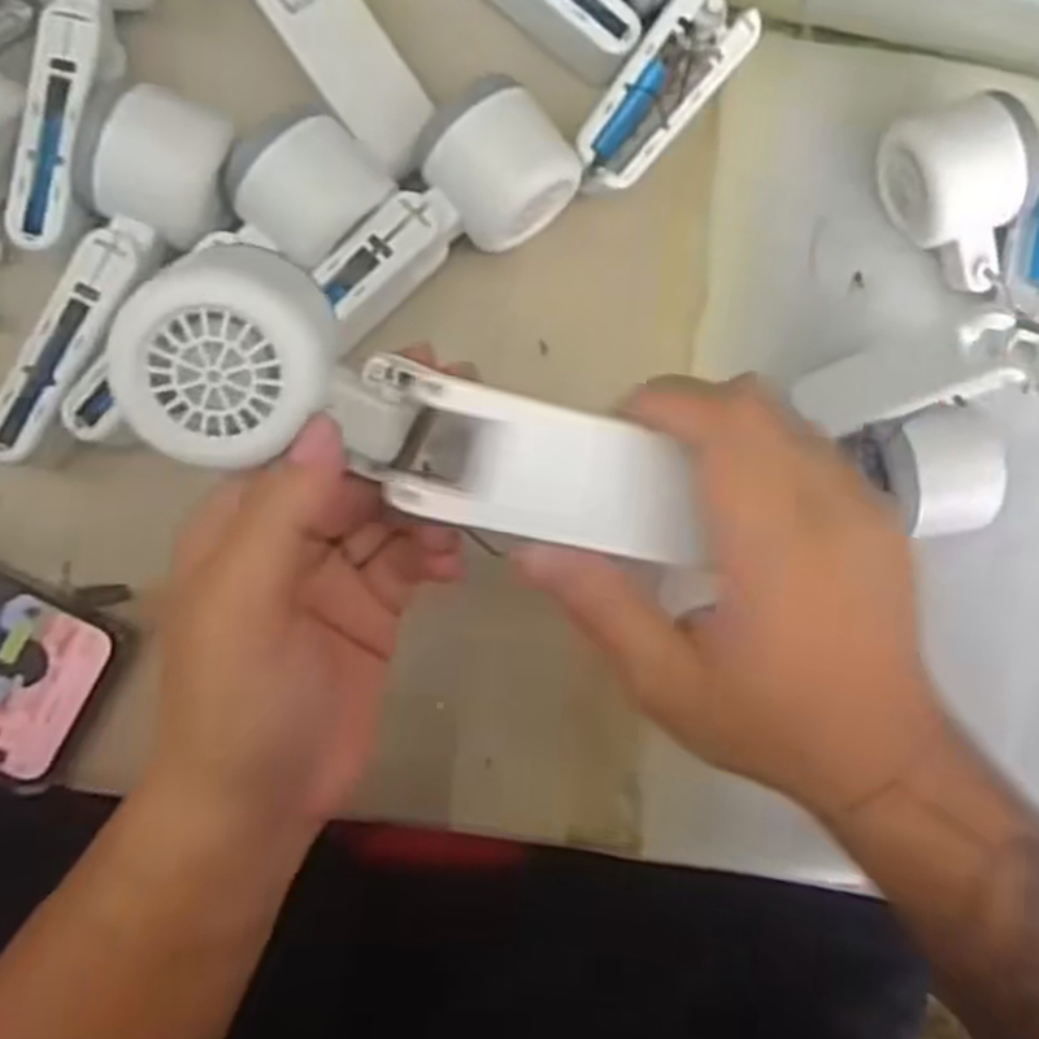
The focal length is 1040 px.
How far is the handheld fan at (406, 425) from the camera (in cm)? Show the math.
Edges: (111, 332), (689, 470)
True span: about 17.3 cm
Span in pixels = sqrt((689 - 111)^2 + (470 - 332)^2) = 594 px
Distance = focal length * true span / span in pixels = 1040 * 17.3 / 594 = 30.3 cm
